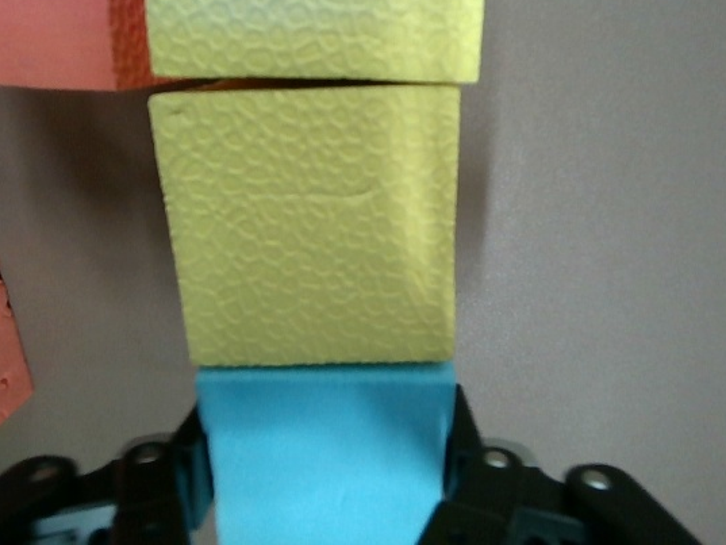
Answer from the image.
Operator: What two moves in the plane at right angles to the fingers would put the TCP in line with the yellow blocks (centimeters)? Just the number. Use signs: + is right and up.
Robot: -0.3, 6.8
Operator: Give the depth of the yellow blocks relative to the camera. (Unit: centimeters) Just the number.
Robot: 10.7
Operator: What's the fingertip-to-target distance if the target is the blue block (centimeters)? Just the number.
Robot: 3.9
